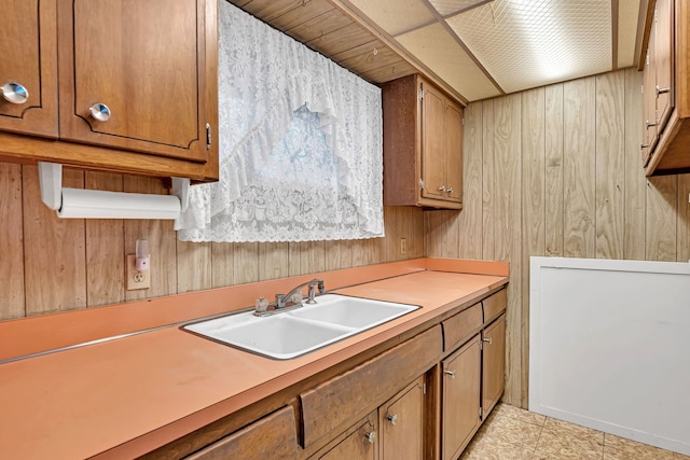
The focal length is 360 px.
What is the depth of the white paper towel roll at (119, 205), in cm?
106.7
